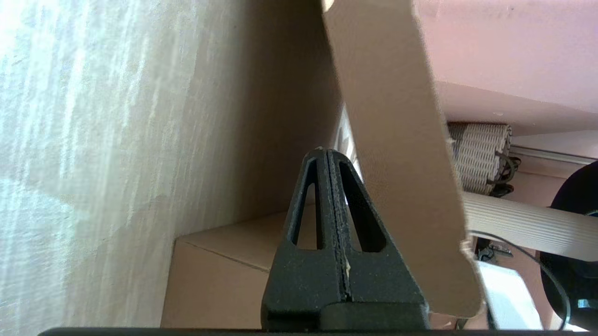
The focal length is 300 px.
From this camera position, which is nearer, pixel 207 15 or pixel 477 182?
pixel 207 15

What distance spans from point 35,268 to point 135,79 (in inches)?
3.47

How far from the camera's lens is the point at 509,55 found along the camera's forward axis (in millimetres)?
633

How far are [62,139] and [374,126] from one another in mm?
133

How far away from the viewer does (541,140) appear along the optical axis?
1.117 metres

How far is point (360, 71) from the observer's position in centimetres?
14.8

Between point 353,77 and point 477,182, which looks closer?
point 353,77

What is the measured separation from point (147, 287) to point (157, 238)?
30 millimetres

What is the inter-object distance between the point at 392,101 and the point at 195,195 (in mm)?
128

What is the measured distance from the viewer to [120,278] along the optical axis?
15.6 centimetres

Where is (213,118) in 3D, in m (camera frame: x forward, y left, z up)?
(0.189, 0.054, 0.033)

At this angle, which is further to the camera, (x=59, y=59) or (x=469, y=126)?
(x=469, y=126)

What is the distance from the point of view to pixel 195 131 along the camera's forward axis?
17.8 cm

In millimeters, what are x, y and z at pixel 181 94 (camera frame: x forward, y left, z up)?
(163, 63, 42)

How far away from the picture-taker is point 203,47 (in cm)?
17.0

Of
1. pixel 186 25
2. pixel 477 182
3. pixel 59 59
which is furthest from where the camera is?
pixel 477 182

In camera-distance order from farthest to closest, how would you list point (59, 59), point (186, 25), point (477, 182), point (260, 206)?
point (477, 182), point (260, 206), point (186, 25), point (59, 59)

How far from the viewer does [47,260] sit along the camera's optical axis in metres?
0.124

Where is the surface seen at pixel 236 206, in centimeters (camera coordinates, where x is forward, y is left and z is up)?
(23.4, 4.8, -2.7)

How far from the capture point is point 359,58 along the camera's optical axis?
0.485 feet

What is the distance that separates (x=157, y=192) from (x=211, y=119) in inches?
2.18

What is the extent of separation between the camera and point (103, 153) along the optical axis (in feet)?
0.435

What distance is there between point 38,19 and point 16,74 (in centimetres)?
2.0
